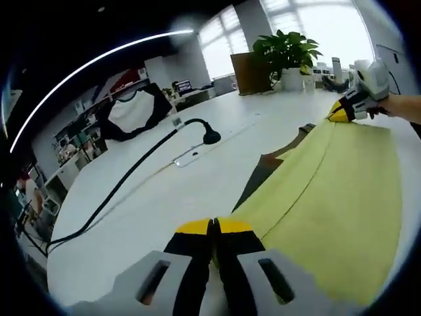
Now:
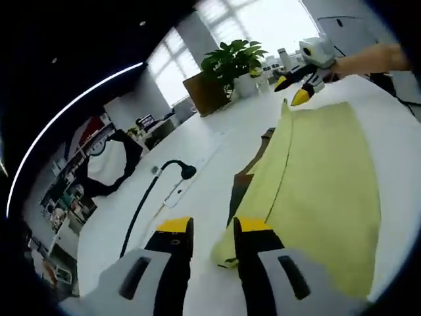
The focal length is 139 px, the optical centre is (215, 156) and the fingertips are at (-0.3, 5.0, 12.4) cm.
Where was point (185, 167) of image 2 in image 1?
[210, 131]
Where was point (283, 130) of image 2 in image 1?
[324, 130]
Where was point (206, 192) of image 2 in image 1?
[224, 163]
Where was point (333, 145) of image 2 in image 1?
[368, 167]
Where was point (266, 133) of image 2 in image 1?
[305, 126]
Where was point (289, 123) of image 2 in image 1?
[330, 127]
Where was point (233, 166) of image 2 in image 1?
[261, 146]
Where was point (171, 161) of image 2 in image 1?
[197, 119]
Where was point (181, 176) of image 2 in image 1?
[203, 139]
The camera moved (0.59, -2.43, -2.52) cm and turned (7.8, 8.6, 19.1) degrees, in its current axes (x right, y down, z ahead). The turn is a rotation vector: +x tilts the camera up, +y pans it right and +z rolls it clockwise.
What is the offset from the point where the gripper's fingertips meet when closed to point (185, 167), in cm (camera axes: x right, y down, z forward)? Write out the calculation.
Match in image 1: (210, 131)
Lens distortion: too large to triangulate
Depth ≈ 30.2 cm
Right of the camera = (x − centre x) × depth / focal length = (185 − 215) × 30.2 / 139 = -6.5 cm
Down from the camera = (y − centre y) × depth / focal length = (167 − 156) × 30.2 / 139 = 2.4 cm
Offset = (right, down, depth) − fingertips = (-6.5, 2.4, 30.2) − (-0.3, 5.0, 12.4) = (-6.2, -2.6, 17.8) cm
Between the fingers? no
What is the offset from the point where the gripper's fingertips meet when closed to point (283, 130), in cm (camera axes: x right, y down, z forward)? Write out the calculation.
Match in image 1: (324, 130)
Lens distortion: too large to triangulate
Depth ≈ 25.4 cm
Right of the camera ≈ 13.9 cm
Down from the camera ≈ -5.3 cm
Offset = (right, down, depth) − fingertips = (13.9, -5.3, 25.4) − (-0.3, 5.0, 12.4) = (14.2, -10.3, 13.0) cm
Between the fingers? no
